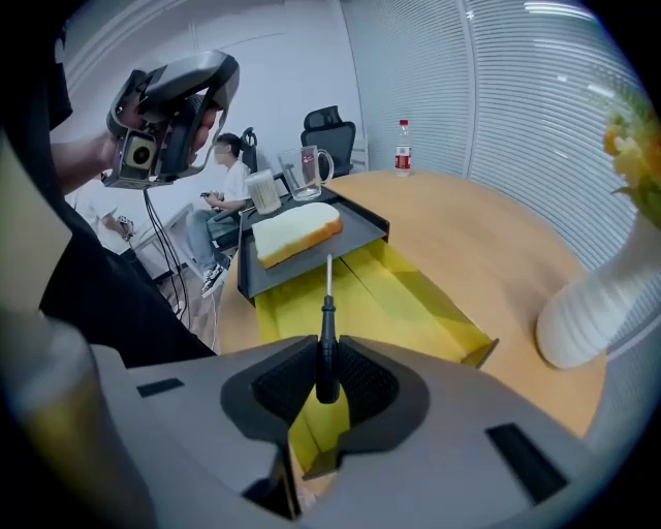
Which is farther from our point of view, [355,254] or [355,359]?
[355,254]

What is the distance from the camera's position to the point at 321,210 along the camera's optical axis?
0.245 meters

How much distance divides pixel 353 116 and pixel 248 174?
1141mm

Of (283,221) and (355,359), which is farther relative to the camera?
(283,221)

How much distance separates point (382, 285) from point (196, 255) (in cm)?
123.5

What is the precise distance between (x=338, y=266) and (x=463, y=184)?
684 millimetres

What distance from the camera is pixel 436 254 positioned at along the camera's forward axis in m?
0.251

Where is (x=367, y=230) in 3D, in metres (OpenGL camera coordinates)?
(0.052, 0.042, -0.224)

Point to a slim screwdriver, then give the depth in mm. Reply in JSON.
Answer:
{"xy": [326, 333], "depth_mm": 110}

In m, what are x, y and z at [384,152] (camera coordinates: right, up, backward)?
(0.459, 0.933, -1.160)

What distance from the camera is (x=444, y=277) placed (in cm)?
21.5

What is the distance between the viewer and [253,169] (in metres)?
1.009

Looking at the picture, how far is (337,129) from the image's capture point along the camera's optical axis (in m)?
1.018

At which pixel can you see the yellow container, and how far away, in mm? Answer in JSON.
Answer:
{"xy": [418, 301], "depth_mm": 191}

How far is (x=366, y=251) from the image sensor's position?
0.892 feet

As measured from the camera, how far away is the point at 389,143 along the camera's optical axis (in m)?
1.051

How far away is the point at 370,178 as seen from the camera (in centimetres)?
60.7

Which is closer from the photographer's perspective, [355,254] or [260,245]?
[260,245]

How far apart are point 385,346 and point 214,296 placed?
1.564m
